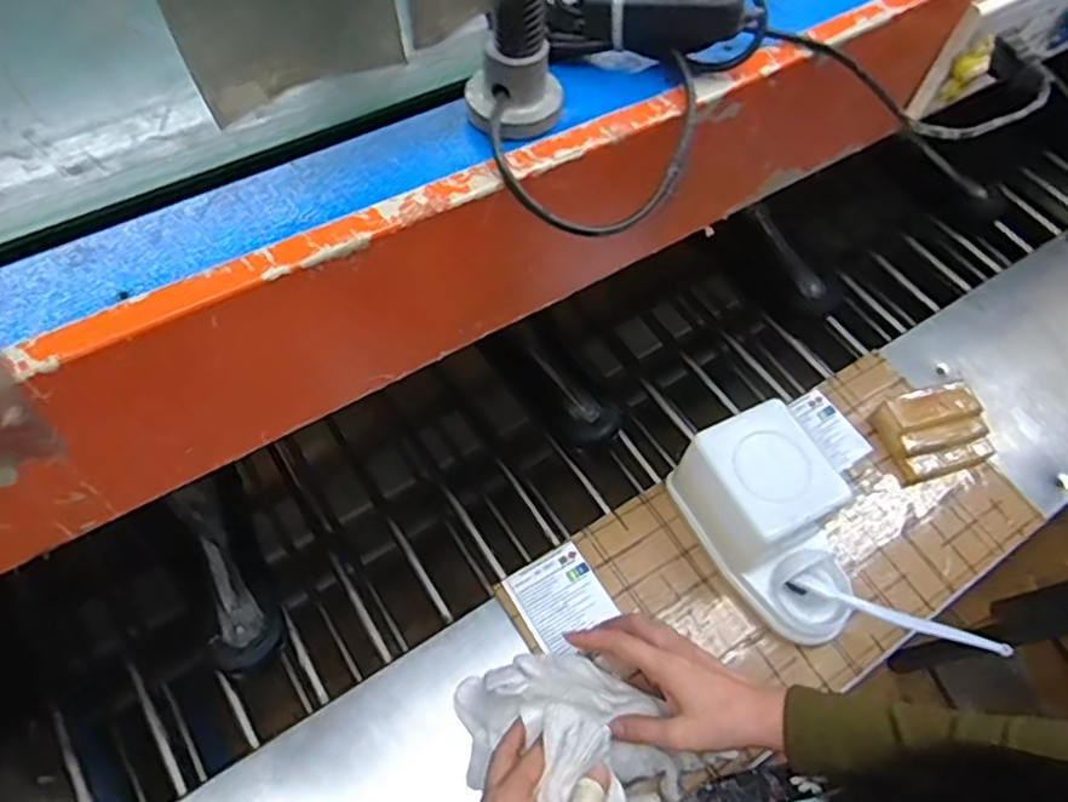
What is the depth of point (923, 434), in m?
0.719
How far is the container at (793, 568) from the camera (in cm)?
62.4
